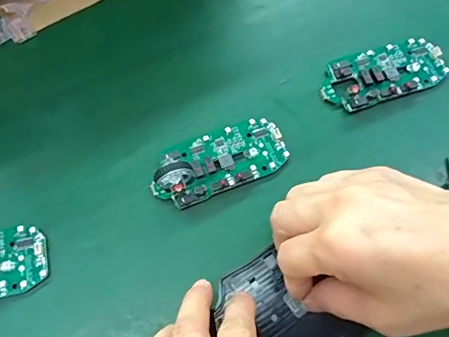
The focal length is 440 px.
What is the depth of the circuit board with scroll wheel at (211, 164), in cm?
30.9
